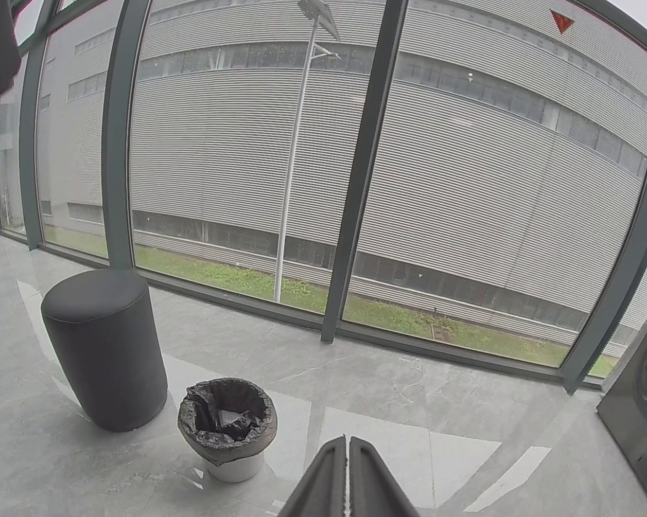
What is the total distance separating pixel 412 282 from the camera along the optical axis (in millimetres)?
1275

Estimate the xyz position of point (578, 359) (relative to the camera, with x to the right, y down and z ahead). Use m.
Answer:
(1.439, 0.517, 1.037)

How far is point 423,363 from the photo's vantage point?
1.23 m

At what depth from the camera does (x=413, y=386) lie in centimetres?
105.8

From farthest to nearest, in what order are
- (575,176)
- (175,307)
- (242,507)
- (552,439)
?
(175,307) → (575,176) → (552,439) → (242,507)

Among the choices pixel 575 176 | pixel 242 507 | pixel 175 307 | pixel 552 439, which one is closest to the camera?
pixel 242 507

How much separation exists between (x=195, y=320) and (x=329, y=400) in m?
0.84

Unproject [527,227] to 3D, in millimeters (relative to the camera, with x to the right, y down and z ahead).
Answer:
(939, -174, 1049)

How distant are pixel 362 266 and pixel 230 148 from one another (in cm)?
89.2

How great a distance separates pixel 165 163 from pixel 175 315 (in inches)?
33.71

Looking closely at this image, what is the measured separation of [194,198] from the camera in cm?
143.3

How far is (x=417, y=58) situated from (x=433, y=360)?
4.662ft

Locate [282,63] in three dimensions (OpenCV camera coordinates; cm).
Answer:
(-19.9, -90.7, 111.5)

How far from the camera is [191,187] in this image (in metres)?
1.41

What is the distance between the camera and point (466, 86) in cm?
94.4

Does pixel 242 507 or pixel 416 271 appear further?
pixel 416 271

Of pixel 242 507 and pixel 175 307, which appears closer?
pixel 242 507

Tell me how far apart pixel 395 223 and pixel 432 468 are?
101.1 cm

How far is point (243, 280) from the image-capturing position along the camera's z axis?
5.008 ft

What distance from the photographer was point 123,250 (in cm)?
158.7

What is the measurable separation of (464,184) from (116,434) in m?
1.64

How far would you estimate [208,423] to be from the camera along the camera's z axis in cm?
60.4

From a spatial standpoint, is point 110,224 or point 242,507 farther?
point 110,224
